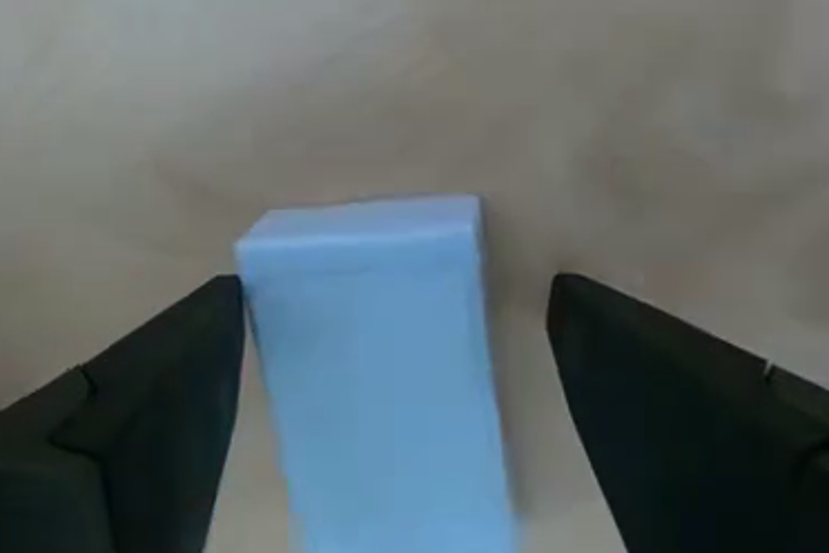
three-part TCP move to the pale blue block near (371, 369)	Left 0.1 inches, down 0.4 inches and back 0.2 inches.
